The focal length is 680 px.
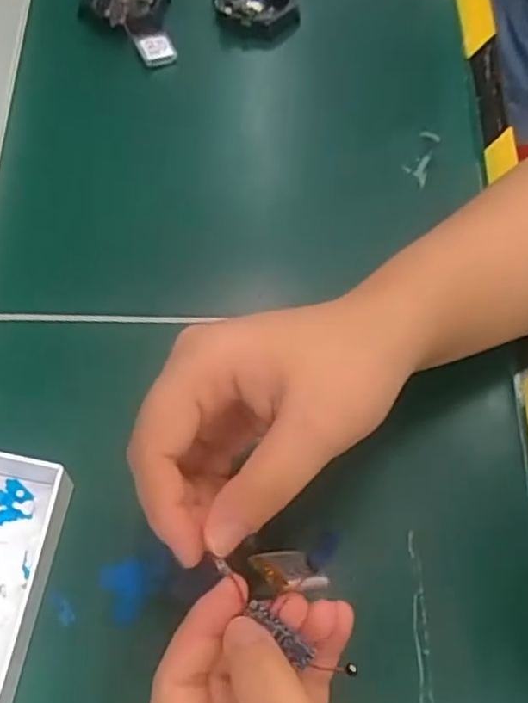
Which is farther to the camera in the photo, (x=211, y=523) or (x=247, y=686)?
(x=211, y=523)

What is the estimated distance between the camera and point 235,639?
8.22 inches

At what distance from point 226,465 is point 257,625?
7.3 centimetres

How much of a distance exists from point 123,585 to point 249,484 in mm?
113

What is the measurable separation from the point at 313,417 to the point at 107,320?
0.169 meters

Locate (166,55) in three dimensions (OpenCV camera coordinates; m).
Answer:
(-0.062, -0.176, 0.439)

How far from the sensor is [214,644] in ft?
0.702

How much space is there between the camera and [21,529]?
0.965 feet

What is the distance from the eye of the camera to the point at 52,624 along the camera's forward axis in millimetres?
277

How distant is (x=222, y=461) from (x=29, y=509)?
0.100m

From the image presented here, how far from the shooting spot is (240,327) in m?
0.236

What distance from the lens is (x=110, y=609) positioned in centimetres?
28.5

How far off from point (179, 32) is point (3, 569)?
34.6cm

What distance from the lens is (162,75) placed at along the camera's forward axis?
0.449 meters

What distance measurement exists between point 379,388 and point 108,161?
32.4cm

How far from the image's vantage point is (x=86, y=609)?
28.3 centimetres

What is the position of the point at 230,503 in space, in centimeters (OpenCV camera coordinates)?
(-1.1, 5.2, 21.6)

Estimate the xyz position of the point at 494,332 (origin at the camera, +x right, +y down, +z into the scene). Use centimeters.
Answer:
(10.2, -0.5, 30.9)

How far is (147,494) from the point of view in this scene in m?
0.217
